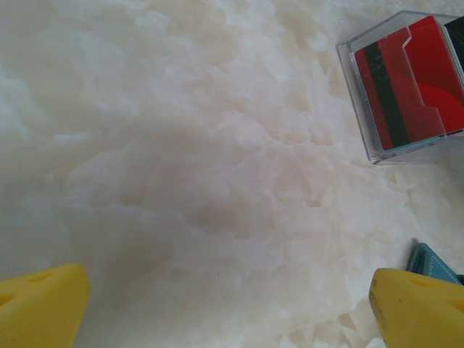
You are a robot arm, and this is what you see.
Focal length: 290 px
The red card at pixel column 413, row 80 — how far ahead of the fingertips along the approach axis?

Estimated 139 millimeters.

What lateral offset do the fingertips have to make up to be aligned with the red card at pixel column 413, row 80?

I'd say 129 millimeters to the right.

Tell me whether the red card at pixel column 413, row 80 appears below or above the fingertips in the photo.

In the photo, the red card at pixel column 413, row 80 is above the fingertips.

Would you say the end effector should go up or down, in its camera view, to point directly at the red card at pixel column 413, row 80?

Shift up, then it points at the red card at pixel column 413, row 80.

